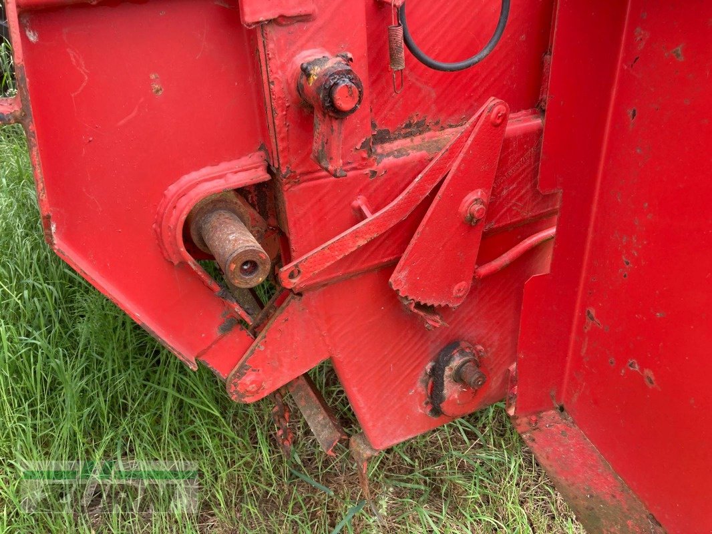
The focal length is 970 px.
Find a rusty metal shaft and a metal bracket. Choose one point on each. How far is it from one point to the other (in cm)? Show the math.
Rusty metal shaft: at (234, 248), depth ~ 115.0 cm
Metal bracket: at (381, 216), depth ~ 123.8 cm
Gap across the image ~ 18.2 cm
Depth gap = 123.8 - 115.0 = 8.8 cm
Total distance = sqrt(gap across the image**2 + depth gap**2) = sqrt(18.2**2 + 8.8**2) = 20.2 cm
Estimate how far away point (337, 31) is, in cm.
115.5
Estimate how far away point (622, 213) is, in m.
1.214
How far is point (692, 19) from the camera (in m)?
1.083
